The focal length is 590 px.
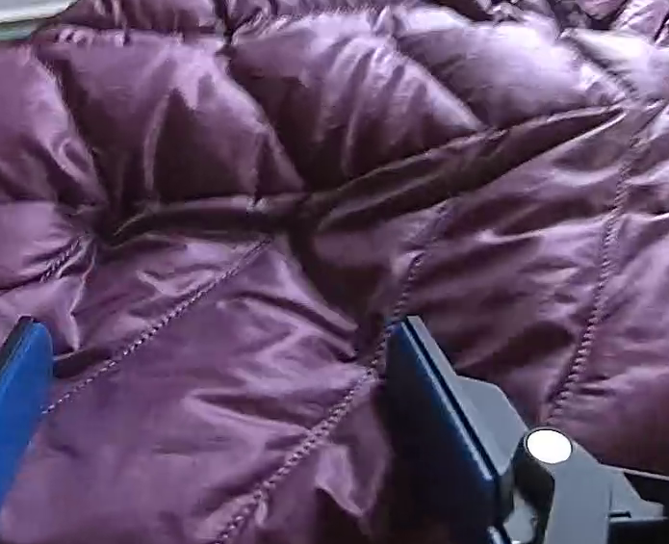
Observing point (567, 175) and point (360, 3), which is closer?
point (567, 175)

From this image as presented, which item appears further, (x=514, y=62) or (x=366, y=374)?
(x=514, y=62)

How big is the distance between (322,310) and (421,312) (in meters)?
0.021

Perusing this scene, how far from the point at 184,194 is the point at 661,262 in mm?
116

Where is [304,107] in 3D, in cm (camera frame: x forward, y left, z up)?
(14.8, 0.7, 4.2)

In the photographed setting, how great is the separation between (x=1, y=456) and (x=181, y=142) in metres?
0.086

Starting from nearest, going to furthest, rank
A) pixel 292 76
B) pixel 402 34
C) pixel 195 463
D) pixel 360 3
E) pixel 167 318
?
pixel 195 463 < pixel 167 318 < pixel 292 76 < pixel 402 34 < pixel 360 3

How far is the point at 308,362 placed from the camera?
0.394 ft

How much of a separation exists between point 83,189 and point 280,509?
0.085 metres

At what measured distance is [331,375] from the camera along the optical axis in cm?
11.9

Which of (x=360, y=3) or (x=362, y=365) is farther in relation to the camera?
(x=360, y=3)

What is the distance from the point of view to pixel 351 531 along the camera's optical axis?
10.1 centimetres

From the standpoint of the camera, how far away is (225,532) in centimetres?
9.6

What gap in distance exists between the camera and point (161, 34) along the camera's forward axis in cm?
17.9

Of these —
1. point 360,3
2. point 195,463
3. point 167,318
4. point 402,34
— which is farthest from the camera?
point 360,3

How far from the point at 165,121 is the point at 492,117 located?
8.4cm

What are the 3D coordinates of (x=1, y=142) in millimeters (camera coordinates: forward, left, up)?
(124, 80, 30)

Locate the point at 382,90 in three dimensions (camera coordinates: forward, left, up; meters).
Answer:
(0.150, -0.014, 0.047)

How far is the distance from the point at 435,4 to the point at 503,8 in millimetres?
31

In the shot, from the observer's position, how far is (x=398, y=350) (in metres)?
0.111

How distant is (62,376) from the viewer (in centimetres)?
11.2

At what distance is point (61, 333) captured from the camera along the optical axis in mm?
114

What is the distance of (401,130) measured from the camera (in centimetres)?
14.5
